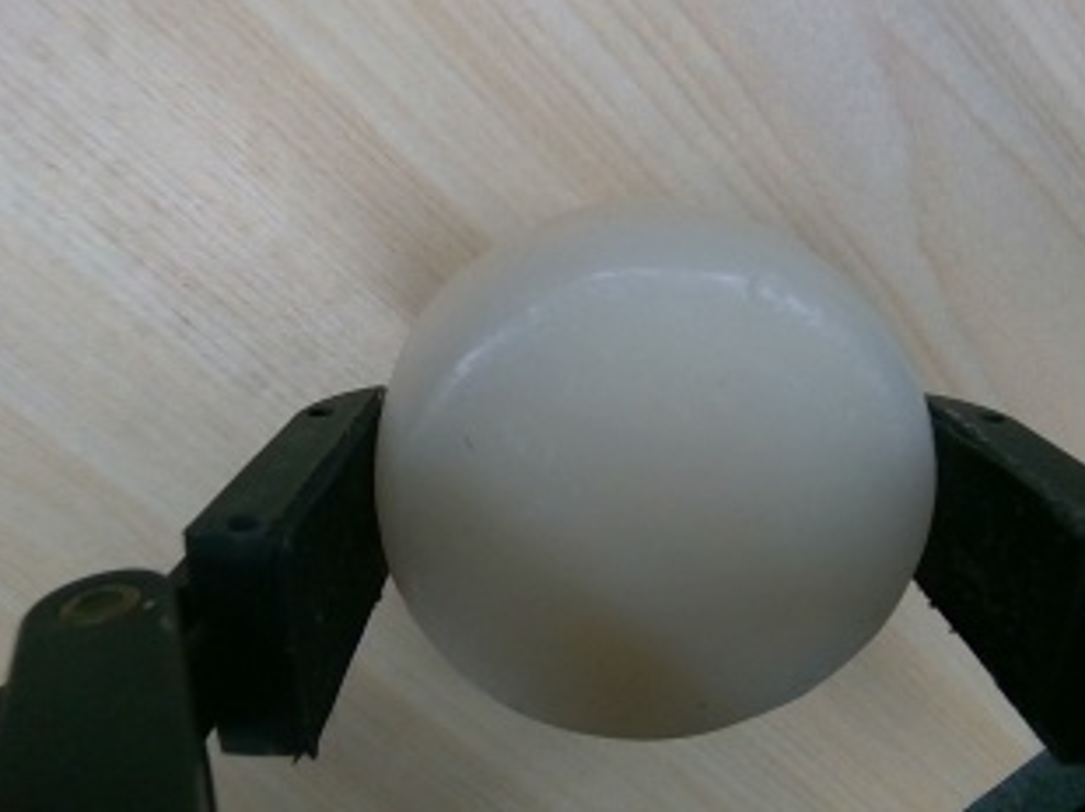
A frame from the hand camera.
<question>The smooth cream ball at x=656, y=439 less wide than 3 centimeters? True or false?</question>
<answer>false</answer>
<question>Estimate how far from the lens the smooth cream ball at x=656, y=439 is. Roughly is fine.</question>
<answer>~7 centimeters</answer>
